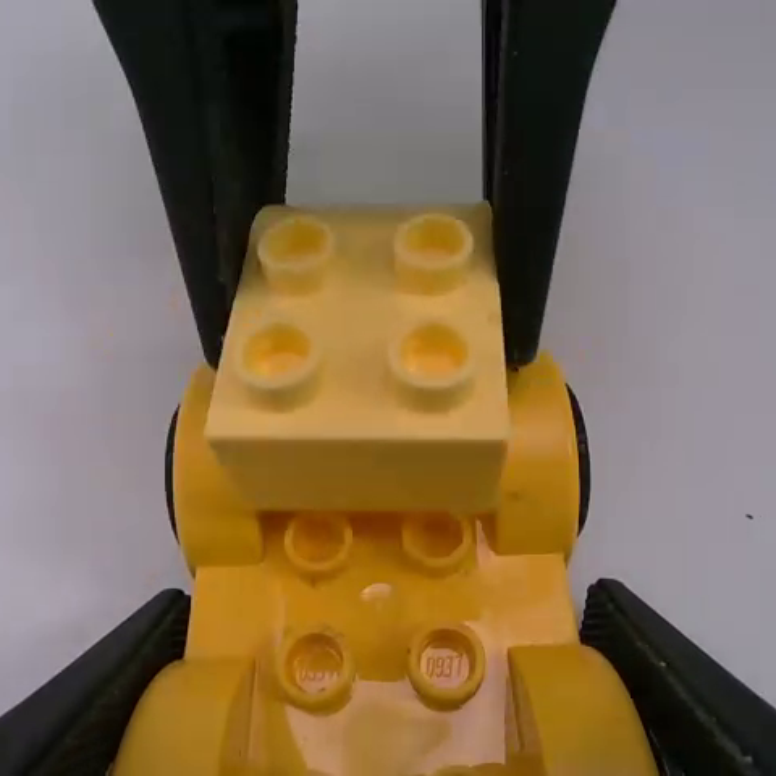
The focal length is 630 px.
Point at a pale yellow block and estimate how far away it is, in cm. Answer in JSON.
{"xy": [361, 471], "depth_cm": 7.1}
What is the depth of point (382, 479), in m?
0.072
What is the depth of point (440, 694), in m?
0.076
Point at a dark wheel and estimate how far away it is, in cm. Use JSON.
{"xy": [582, 461], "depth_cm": 9.1}
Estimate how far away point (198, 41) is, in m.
0.067
